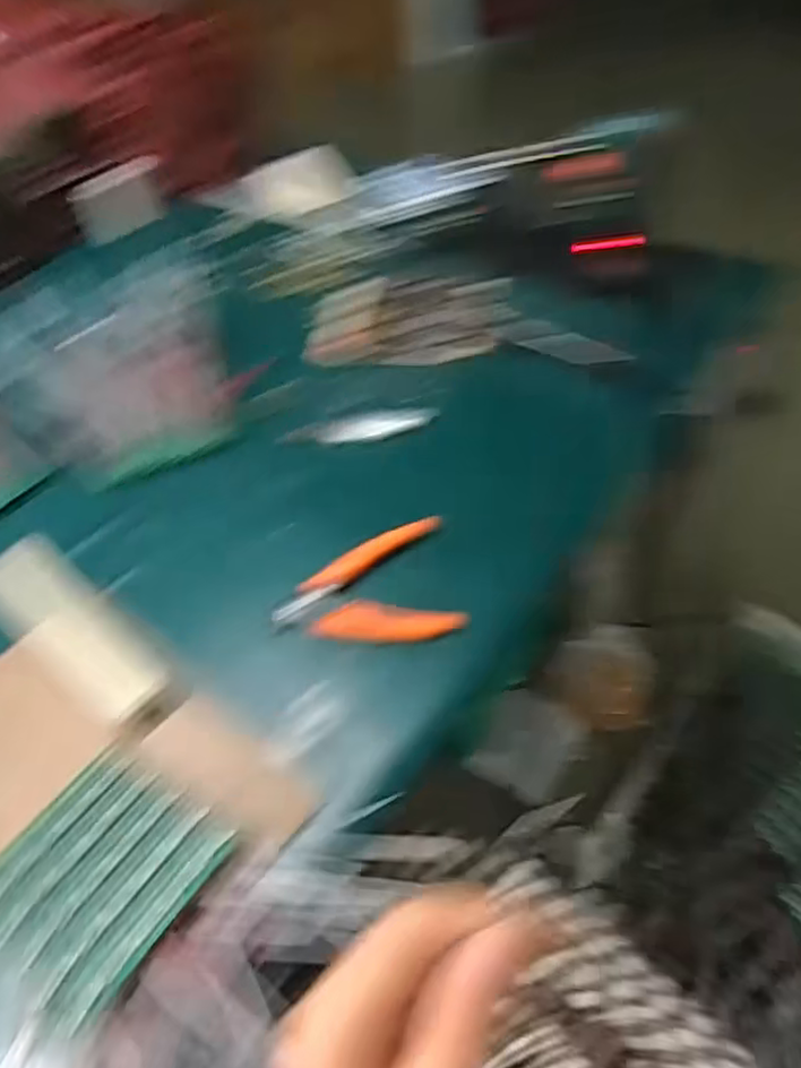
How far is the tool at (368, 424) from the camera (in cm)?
63.3
